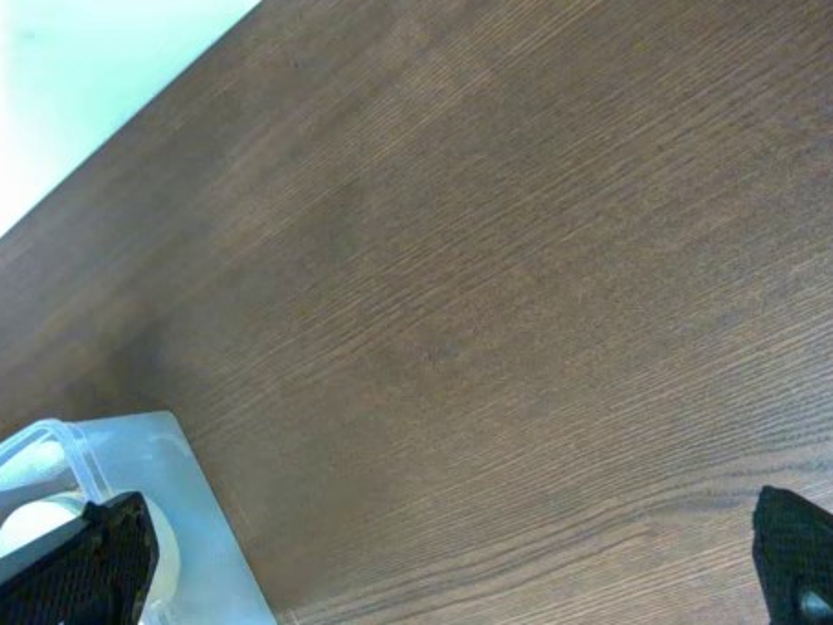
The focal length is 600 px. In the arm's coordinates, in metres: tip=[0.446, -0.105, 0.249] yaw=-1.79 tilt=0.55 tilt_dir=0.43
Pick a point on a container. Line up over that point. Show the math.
Container: pixel (92, 459)
Spot straight below the gripper: (601, 369)
Gap right in the picture ~ -0.290 m
Gap up in the picture ~ -0.059 m
Picture right, in the arm's axes = (cos(yaw), sin(yaw)) = (cos(-1.79), sin(-1.79)) = (-0.217, -0.976)
Picture up, in the arm's axes = (-sin(yaw), cos(yaw)) = (0.976, -0.217)
Move = gap right * picture right + gap up * picture up = -0.290 * (-0.217, -0.976) + (-0.059) * (0.976, -0.217) = (0.005, 0.296) m
New position = tip + move = (0.446, -0.105) + (0.005, 0.296) = (0.451, 0.191) m
Distance to move = sqrt(0.005**2 + 0.296**2) = 0.296 m
Lined up to begin with (within 0.02 m)? 0.296 >= 0.02, so no
